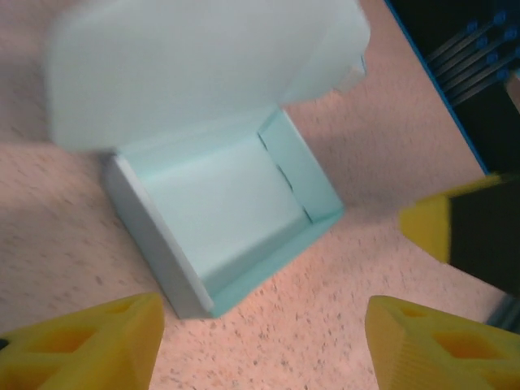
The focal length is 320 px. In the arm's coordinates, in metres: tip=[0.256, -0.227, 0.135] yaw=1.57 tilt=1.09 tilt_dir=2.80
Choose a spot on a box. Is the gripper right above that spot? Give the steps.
Box: pixel (223, 215)
Where the gripper would land: (150, 340)
Offset right in the picture ≈ 0.039 m
Offset up in the picture ≈ 0.091 m
Picture right, in the arm's axes = (cos(yaw), sin(yaw)) = (cos(1.57), sin(1.57)) = (0.001, 1.000)
Picture up, in the arm's axes = (-sin(yaw), cos(yaw)) = (-1.000, 0.001)
Move = offset right × picture right + offset up × picture up = 0.039 × (0.001, 1.000) + 0.091 × (-1.000, 0.001) = (-0.091, 0.039) m
Target = tip + move = (0.256, -0.227) + (-0.091, 0.039) = (0.165, -0.188) m
Distance to move = √((-0.091)² + 0.039²) = 0.099 m
Lined up (within 0.02 m)? 0.099 ≥ 0.02, so no
